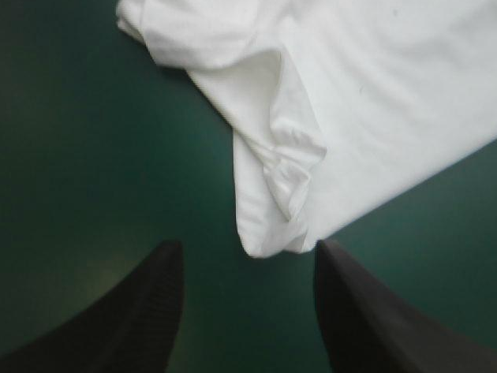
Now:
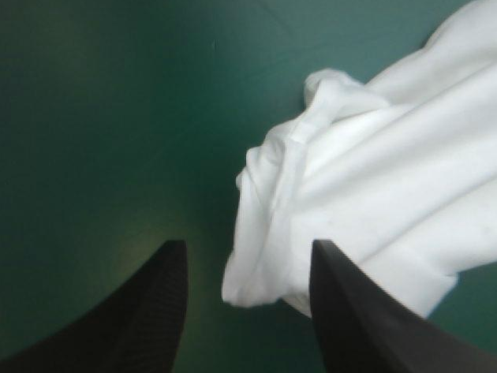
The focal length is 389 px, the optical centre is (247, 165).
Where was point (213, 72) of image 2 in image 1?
out of view
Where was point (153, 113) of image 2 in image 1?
[80, 26]
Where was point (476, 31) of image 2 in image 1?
out of view
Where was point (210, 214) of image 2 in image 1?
[128, 91]
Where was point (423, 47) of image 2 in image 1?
out of view
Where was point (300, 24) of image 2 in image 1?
out of view
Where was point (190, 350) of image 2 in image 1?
[122, 192]
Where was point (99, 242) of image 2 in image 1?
[46, 123]
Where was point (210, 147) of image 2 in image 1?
[123, 44]
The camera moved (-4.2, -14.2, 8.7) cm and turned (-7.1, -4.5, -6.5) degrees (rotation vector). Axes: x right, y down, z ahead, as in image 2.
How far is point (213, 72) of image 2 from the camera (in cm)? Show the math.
In image 1: out of view, so can't triangulate
Estimated depth: about 23.6 cm
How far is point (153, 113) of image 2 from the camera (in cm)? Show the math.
In image 1: (80, 26)
Lens distortion: small
Corrected for the turn = (80, 26) rotated by (7.1, 4.5, 6.5) degrees = (127, -43)
Disparity in y = -43 - 113 = -156 px
Pixels from centre = -43 - 165 = -208 px
Depth = (focal length * move down - pixels from centre * move ahead) / disparity = (389 * (-14.2) - (-208) * 8.7) / (-156) = (-5523.8 - (-1809.6)) / (-156) = -3714.2 / (-156) = 23.8 cm
